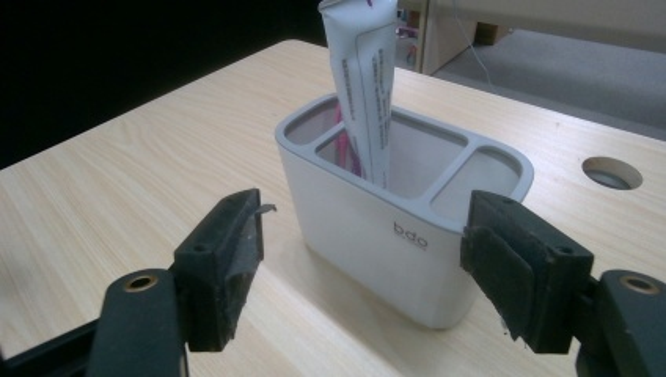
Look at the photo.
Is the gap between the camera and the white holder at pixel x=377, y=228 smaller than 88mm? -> no
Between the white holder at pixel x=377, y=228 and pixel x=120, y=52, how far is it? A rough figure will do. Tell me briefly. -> 717mm or so.
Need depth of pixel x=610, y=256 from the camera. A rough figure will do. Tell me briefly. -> About 268mm.
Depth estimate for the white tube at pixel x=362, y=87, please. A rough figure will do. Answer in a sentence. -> The white tube at pixel x=362, y=87 sits about 165mm away.
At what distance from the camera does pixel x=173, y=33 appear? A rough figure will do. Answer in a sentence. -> It's about 747mm away.
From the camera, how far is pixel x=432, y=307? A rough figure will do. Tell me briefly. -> 210mm or so.
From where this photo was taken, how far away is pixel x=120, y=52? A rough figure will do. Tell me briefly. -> Maybe 672mm.
